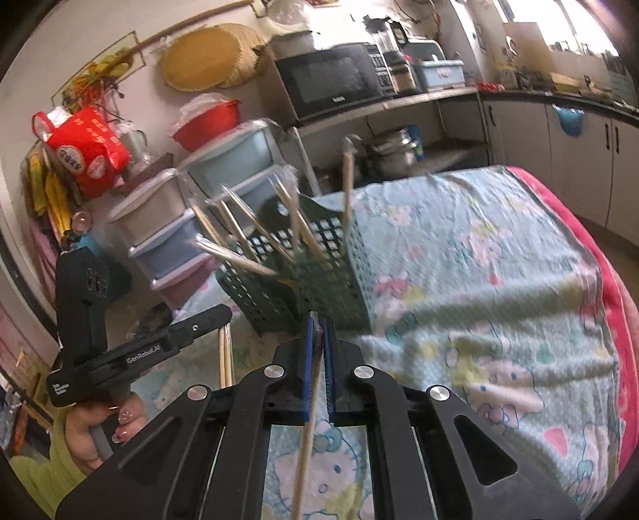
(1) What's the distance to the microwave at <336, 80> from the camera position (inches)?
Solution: 28.3
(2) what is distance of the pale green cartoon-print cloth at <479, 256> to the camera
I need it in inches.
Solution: 11.3
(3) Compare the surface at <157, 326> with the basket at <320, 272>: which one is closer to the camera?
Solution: basket at <320, 272>
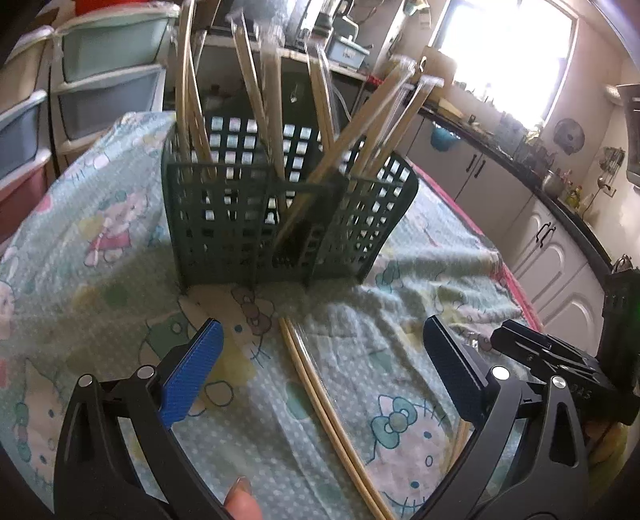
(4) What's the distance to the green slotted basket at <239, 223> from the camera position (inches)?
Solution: 6.0
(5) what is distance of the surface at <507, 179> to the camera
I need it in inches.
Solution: 43.1
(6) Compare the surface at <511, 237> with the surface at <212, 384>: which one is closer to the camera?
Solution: surface at <212, 384>
